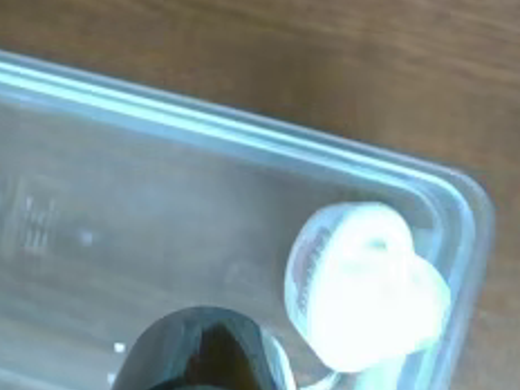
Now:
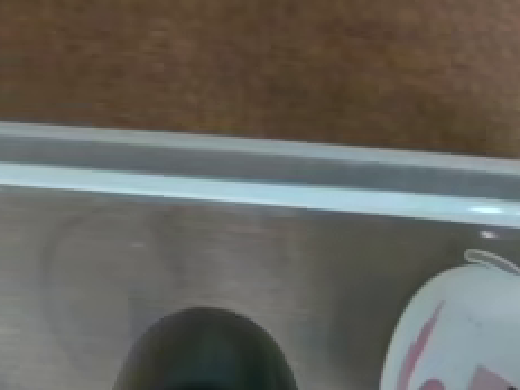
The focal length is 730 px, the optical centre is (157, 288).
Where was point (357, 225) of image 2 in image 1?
[295, 179]
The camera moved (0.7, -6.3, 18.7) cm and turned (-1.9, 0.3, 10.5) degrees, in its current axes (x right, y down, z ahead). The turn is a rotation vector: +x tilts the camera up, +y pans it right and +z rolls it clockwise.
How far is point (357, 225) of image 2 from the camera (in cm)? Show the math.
Same point in image 1: (295, 179)
Lens distortion: small
With the camera's turn undone = (295, 179) rotated by (1.9, -0.3, -10.5) degrees = (267, 131)
Disparity in y = 131 − 225 = -94 px
Pixels from centre = 131 − 288 = -157 px
Depth = (focal length × move down − pixels from centre × move ahead) / disparity = (730 × (-6.3) − (-157) × 18.7) / (-94) = (-4599 − (-2935.9)) / (-94) = -1663.1 / (-94) = 17.7 cm
